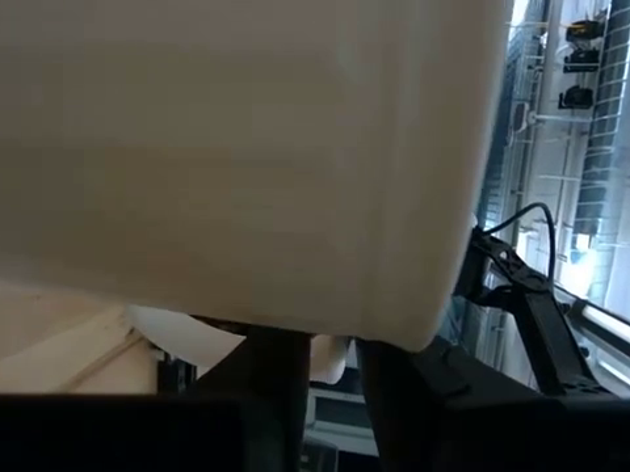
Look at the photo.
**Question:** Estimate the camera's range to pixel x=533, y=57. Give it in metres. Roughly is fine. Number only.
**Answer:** 4.00

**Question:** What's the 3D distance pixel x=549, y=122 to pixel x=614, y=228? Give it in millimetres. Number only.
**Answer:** 1089

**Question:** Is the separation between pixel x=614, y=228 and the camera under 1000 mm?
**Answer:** No.

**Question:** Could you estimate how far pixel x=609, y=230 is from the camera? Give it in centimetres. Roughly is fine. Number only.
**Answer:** 327

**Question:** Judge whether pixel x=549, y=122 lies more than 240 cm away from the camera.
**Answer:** Yes.

